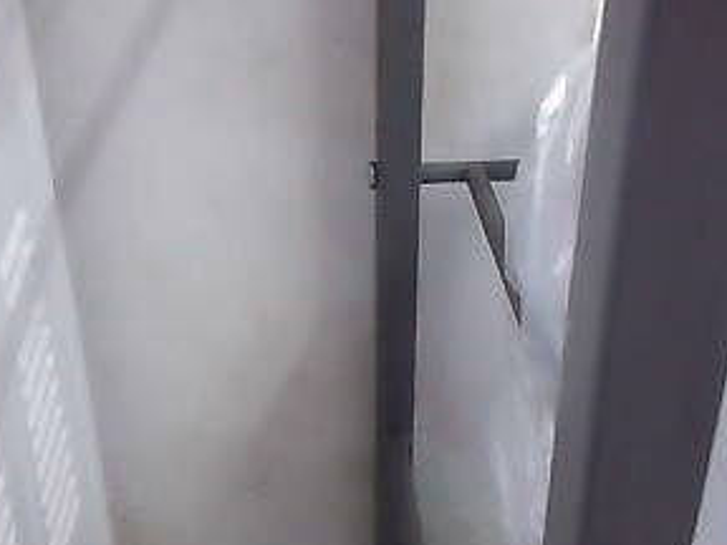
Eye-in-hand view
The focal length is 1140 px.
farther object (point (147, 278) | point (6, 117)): point (147, 278)
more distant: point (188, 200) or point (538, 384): point (188, 200)
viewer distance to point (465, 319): 495 mm
